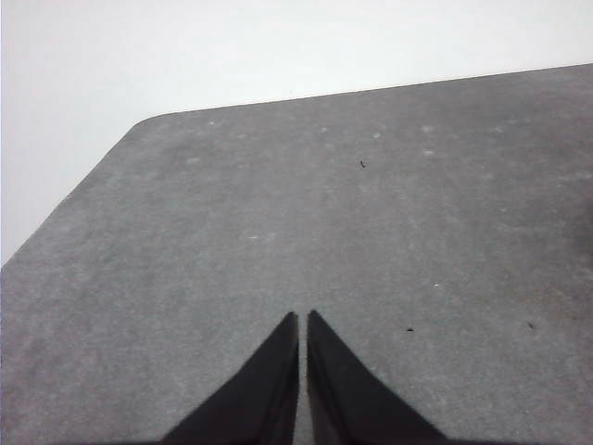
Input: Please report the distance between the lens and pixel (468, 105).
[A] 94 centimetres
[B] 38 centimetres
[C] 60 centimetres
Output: [C] 60 centimetres
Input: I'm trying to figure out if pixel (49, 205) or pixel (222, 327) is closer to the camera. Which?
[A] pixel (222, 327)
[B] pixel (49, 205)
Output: [A] pixel (222, 327)
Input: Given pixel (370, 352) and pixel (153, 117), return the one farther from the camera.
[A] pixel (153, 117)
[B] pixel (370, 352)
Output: [A] pixel (153, 117)
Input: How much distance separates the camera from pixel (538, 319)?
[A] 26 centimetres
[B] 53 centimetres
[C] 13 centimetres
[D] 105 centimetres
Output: [A] 26 centimetres
